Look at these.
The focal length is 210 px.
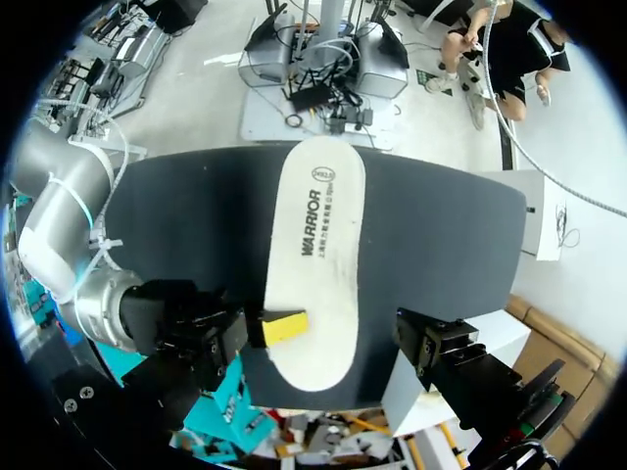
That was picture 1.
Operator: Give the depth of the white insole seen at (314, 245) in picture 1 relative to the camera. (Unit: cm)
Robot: 16.0
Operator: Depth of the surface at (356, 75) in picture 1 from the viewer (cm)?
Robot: 77.2
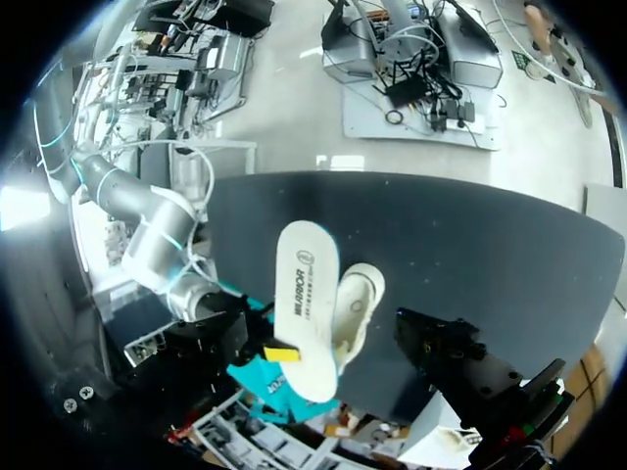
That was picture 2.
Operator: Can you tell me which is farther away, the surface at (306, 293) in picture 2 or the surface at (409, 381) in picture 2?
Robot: surface at (409, 381) in picture 2
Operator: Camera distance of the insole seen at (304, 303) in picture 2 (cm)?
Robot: 19.0
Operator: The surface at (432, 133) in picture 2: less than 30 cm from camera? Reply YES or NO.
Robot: NO.
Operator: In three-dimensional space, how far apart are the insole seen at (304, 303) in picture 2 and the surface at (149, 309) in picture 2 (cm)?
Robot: 172.0
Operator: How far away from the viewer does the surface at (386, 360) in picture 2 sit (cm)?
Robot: 39.6
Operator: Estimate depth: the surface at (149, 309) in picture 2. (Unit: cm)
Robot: 116.1
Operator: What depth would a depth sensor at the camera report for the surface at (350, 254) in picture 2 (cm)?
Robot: 38.2
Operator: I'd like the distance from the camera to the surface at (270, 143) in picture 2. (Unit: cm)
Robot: 133.2
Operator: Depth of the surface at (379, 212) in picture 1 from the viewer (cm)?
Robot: 35.9
